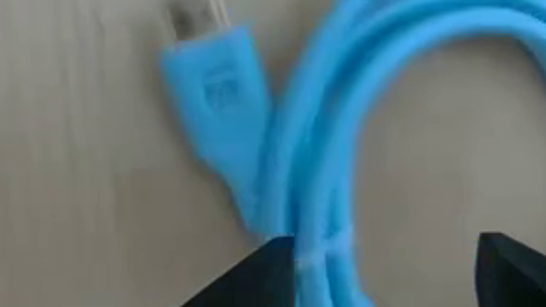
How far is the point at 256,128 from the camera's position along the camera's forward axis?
0.124m

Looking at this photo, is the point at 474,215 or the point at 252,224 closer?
the point at 252,224

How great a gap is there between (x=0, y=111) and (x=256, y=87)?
51 millimetres

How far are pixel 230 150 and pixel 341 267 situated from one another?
0.035 metres

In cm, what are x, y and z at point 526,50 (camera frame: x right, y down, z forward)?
(7.6, -3.1, 17.1)

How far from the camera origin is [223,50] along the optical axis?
121mm

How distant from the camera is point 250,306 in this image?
0.075 m

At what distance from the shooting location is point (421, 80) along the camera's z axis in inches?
6.21

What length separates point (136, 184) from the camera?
0.132 metres

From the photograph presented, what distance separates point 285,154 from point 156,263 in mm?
39

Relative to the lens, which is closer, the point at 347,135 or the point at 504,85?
the point at 347,135

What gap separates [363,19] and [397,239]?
6.0 cm

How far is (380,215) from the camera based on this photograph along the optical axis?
0.154 meters

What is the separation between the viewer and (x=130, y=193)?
13.2 cm

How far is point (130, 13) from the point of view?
0.430ft

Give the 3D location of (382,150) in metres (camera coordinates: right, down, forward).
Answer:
(0.029, -0.001, 0.154)

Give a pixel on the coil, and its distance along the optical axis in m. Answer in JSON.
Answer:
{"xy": [474, 171], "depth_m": 0.164}
